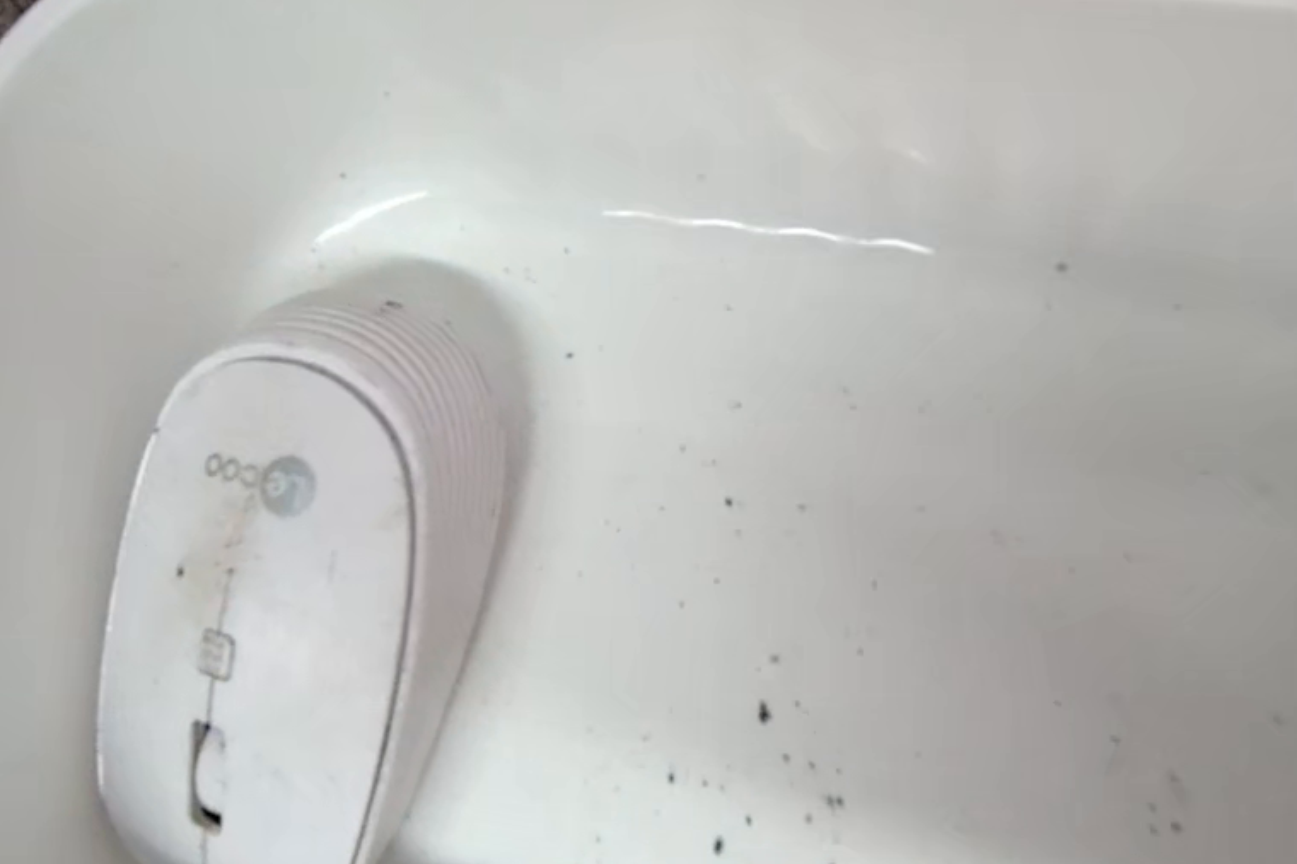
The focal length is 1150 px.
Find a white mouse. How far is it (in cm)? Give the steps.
Location: (321, 484)
Edges: (117, 556), (462, 654)
Size in the image = sqrt((462 - 117)**2 + (654 - 556)**2) = 359 px
Physical size ~ 5.9 cm
Depth = focal length * physical size / size in the image = 1150 * 5.9 / 359 = 18.9 cm
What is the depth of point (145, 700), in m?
0.186
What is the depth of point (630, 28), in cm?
16.3
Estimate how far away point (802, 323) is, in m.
0.194
